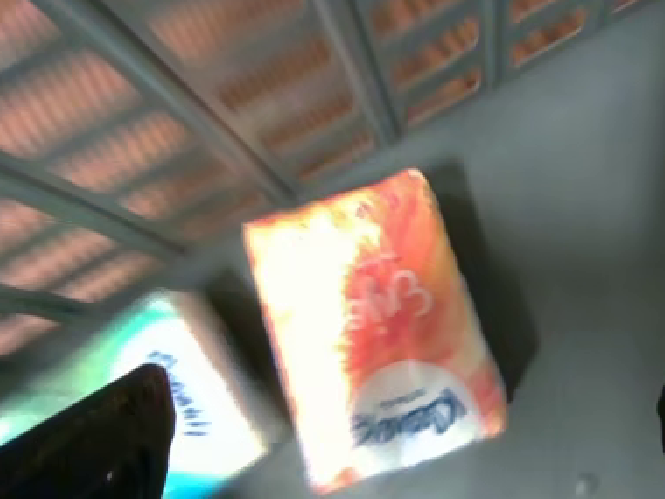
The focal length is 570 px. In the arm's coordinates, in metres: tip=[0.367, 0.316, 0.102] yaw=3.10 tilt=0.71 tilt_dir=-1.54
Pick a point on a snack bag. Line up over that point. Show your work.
Snack bag: pixel (385, 365)
Going straight down, the gripper lands at: (418, 382)
Offset right in the image ≈ -0.008 m
Offset up in the image ≈ 0.005 m
Image right, in the arm's axes = (cos(yaw), sin(yaw)) = (cos(3.10), sin(3.10)) = (-0.999, 0.042)
Image up, in the arm's axes = (-sin(yaw), cos(yaw)) = (-0.042, -0.999)
Move = offset right * image right + offset up * image up = -0.008 * (-0.999, 0.042) + 0.005 * (-0.042, -0.999) = (0.008, -0.005) m
Goal = tip + move = (0.367, 0.316) + (0.008, -0.005) = (0.375, 0.311) m
Length of the move = sqrt(0.008^2 + (-0.005)^2) = 0.009 m
Lined up before the move (within 0.02 m)? 0.009 < 0.02, so yes
